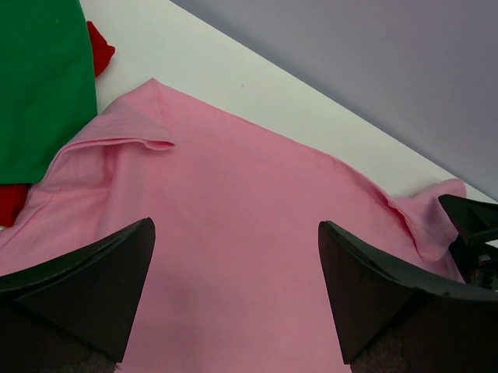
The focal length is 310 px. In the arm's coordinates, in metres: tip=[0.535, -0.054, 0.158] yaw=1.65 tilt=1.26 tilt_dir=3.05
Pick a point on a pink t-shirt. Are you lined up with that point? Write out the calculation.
Pink t-shirt: pixel (237, 196)
Spot straight below the gripper: (168, 254)
Offset right in the picture ≈ 0.063 m
Offset up in the picture ≈ 0.062 m
Picture right, in the arm's axes = (cos(yaw), sin(yaw)) = (cos(1.65), sin(1.65)) = (-0.079, 0.997)
Picture up, in the arm's axes = (-sin(yaw), cos(yaw)) = (-0.997, -0.079)
Move = offset right · picture right + offset up · picture up = 0.063 · (-0.079, 0.997) + 0.062 · (-0.997, -0.079) = (-0.067, 0.058) m
Target = tip + move = (0.535, -0.054) + (-0.067, 0.058) = (0.468, 0.004) m
Length of the move = √((-0.067)² + 0.058²) = 0.089 m
Lined up (within 0.02 m)? 0.089 ≥ 0.02, so no
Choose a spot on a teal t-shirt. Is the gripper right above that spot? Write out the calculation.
Teal t-shirt: pixel (47, 81)
Spot straight below the gripper: (168, 254)
Offset right in the picture ≈ -0.107 m
Offset up in the picture ≈ 0.106 m
Picture right, in the arm's axes = (cos(yaw), sin(yaw)) = (cos(1.65), sin(1.65)) = (-0.079, 0.997)
Picture up, in the arm's axes = (-sin(yaw), cos(yaw)) = (-0.997, -0.079)
Move = offset right · picture right + offset up · picture up = -0.107 · (-0.079, 0.997) + 0.106 · (-0.997, -0.079) = (-0.097, -0.115) m
Target = tip + move = (0.535, -0.054) + (-0.097, -0.115) = (0.438, -0.169) m
Length of the move = √((-0.097)² + (-0.115)²) = 0.150 m
Lined up (within 0.02 m)? 0.150 ≥ 0.02, so no
